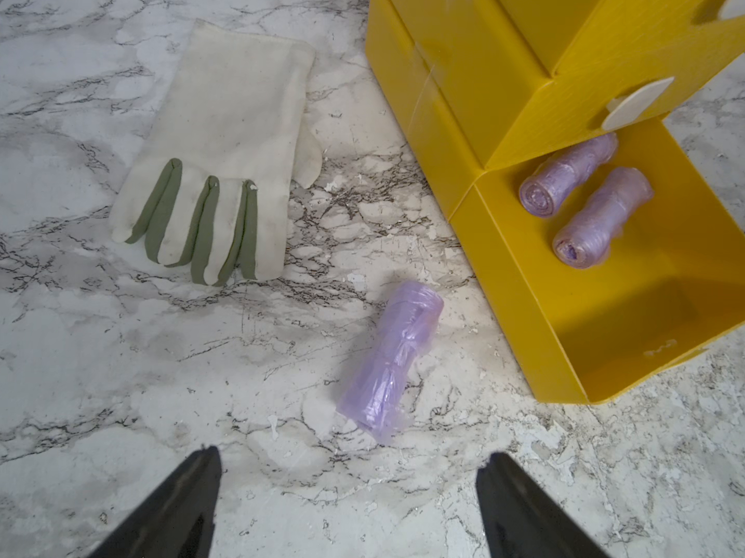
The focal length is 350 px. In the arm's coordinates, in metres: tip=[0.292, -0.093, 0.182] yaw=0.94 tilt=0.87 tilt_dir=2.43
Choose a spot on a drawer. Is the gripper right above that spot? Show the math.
Drawer: pixel (595, 7)
Spot straight below the gripper: (324, 439)
Error right in the picture: about 0.103 m
Error up in the picture: about 0.159 m
Picture right, in the arm's axes = (cos(yaw), sin(yaw)) = (cos(0.94), sin(0.94)) = (0.590, 0.808)
Picture up, in the arm's axes = (-sin(yaw), cos(yaw)) = (-0.808, 0.590)
Move = error right * picture right + error up * picture up = 0.103 * (0.590, 0.808) + 0.159 * (-0.808, 0.590) = (-0.068, 0.177) m
Goal = tip + move = (0.292, -0.093) + (-0.068, 0.177) = (0.224, 0.084) m
Distance to move = sqrt((-0.068)^2 + 0.177^2) = 0.190 m
Lined up (within 0.02 m)? 0.190 >= 0.02, so no
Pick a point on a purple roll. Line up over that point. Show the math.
Purple roll: pixel (408, 323)
Spot straight below the gripper: (324, 439)
Error right in the picture: about 0.057 m
Error up in the picture: about 0.073 m
Picture right, in the arm's axes = (cos(yaw), sin(yaw)) = (cos(0.94), sin(0.94)) = (0.590, 0.808)
Picture up, in the arm's axes = (-sin(yaw), cos(yaw)) = (-0.808, 0.590)
Move = error right * picture right + error up * picture up = 0.057 * (0.590, 0.808) + 0.073 * (-0.808, 0.590) = (-0.025, 0.089) m
Goal = tip + move = (0.292, -0.093) + (-0.025, 0.089) = (0.267, -0.004) m
Distance to move = sqrt((-0.025)^2 + 0.089^2) = 0.092 m
Lined up to begin with (within 0.02 m)? 0.092 >= 0.02, so no
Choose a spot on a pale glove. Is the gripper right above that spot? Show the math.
Pale glove: pixel (203, 195)
Spot straight below the gripper: (324, 439)
Error right in the picture: about -0.108 m
Error up in the picture: about 0.180 m
Picture right, in the arm's axes = (cos(yaw), sin(yaw)) = (cos(0.94), sin(0.94)) = (0.590, 0.808)
Picture up, in the arm's axes = (-sin(yaw), cos(yaw)) = (-0.808, 0.590)
Move = error right * picture right + error up * picture up = -0.108 * (0.590, 0.808) + 0.180 * (-0.808, 0.590) = (-0.209, 0.019) m
Goal = tip + move = (0.292, -0.093) + (-0.209, 0.019) = (0.083, -0.074) m
Distance to move = sqrt((-0.209)^2 + 0.019^2) = 0.210 m
Lined up (within 0.02 m)? 0.210 >= 0.02, so no
